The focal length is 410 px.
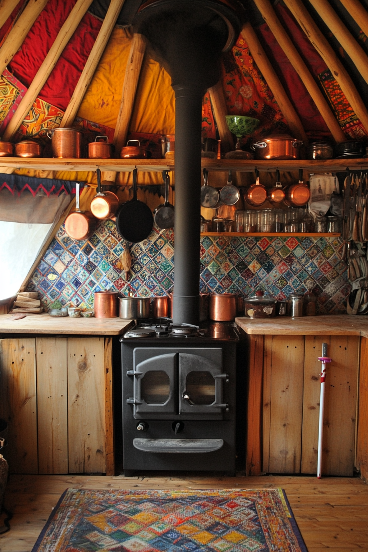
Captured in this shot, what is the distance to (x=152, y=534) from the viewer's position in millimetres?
2088

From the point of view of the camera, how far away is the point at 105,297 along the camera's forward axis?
3.25m

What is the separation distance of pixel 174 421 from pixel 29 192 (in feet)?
6.94

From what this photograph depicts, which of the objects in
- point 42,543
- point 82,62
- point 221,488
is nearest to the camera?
point 42,543

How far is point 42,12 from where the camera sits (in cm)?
276

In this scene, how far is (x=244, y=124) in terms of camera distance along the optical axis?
10.1 ft

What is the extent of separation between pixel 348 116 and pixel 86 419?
287cm

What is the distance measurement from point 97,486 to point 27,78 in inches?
113

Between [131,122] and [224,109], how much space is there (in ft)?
2.49

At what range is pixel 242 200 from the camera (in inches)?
135

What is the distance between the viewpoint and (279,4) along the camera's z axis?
2.73m

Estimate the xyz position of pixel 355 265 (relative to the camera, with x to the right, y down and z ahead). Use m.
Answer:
(1.38, -0.09, 3.29)

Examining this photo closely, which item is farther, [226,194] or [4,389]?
[226,194]

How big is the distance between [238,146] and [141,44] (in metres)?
1.00

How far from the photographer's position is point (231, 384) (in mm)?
2588

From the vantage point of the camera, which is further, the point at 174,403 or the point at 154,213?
the point at 154,213

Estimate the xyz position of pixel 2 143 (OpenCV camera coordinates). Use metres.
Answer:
(-1.35, -0.99, 3.03)

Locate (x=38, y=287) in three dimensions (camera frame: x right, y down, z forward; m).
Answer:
(-1.24, 0.10, 3.48)

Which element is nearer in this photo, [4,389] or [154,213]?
[4,389]

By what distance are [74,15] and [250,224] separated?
1.93 metres

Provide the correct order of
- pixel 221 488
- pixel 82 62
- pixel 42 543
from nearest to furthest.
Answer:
pixel 42 543
pixel 221 488
pixel 82 62

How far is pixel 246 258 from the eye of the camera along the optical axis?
11.3ft

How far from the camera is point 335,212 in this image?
10.8ft
